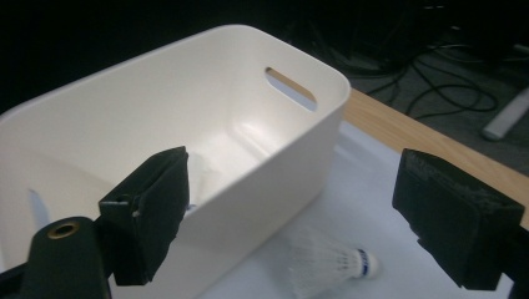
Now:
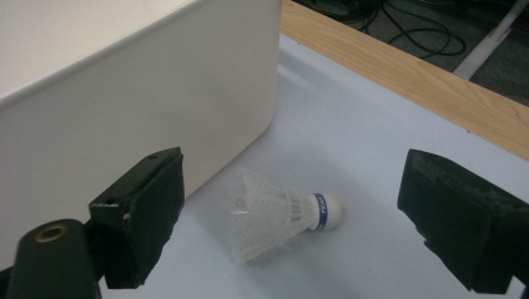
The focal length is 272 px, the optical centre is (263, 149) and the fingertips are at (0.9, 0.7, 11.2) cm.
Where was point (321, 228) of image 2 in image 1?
[363, 277]
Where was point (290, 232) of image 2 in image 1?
[339, 278]
